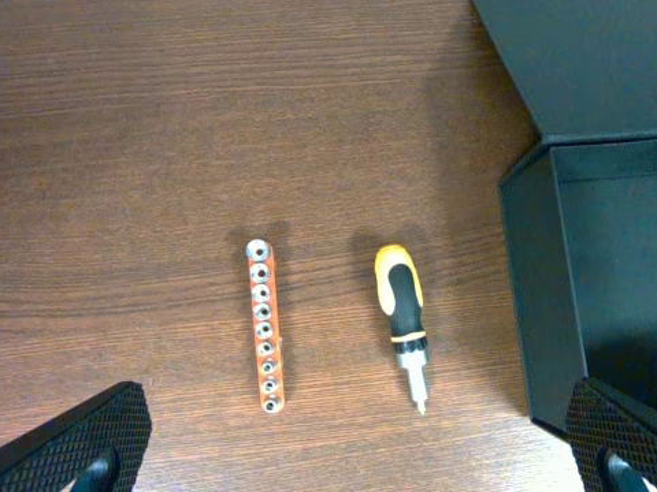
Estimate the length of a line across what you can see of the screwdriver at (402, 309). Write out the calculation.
Real size ≈ 12.0 cm
Edges: (391, 244), (419, 410)
Size in pixels = √((419 − 391)² + (410 − 244)²) = 168 px
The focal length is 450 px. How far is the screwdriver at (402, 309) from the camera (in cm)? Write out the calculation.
Distance = focal length × real size ÷ size in pixels = 450 × 12.0 ÷ 168 = 32.1 cm
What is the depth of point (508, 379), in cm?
32.5
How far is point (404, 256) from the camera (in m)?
0.31
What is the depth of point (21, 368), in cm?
31.3
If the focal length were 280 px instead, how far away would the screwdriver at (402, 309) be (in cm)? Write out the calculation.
Distance = focal length × real size ÷ size in pixels = 280 × 12.0 ÷ 168 = 20.0 cm
